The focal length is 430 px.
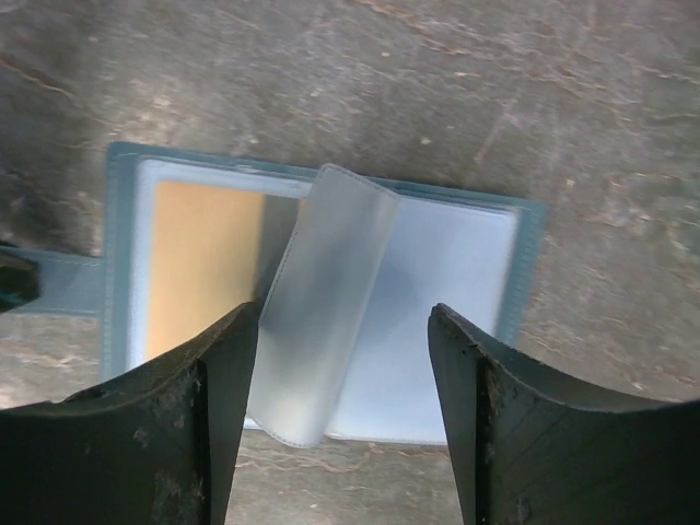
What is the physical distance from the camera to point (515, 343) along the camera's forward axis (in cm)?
19.0

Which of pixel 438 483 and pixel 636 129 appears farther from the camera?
pixel 438 483

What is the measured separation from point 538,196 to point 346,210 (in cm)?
8.4

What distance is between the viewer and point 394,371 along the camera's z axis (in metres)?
0.178

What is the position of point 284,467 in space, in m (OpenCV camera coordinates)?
(-0.027, 0.087, 0.183)

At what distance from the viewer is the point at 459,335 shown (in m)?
0.113

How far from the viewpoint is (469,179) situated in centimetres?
16.9

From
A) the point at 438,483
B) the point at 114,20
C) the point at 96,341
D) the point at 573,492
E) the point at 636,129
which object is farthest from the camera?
the point at 438,483

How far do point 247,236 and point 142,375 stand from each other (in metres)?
0.078

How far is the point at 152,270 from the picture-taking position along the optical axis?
0.155 m

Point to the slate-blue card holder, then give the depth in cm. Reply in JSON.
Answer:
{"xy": [525, 235], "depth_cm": 17.9}

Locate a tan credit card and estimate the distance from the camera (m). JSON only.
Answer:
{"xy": [202, 263], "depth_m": 0.157}

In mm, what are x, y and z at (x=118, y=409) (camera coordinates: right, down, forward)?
(-34, 21, 62)

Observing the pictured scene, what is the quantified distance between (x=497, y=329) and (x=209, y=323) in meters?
0.120

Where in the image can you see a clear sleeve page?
[323, 317]

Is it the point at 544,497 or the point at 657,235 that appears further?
the point at 657,235

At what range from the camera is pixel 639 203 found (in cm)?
18.6

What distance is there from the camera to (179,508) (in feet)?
0.265

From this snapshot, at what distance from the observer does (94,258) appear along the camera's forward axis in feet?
0.494

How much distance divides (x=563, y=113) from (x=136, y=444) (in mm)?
182
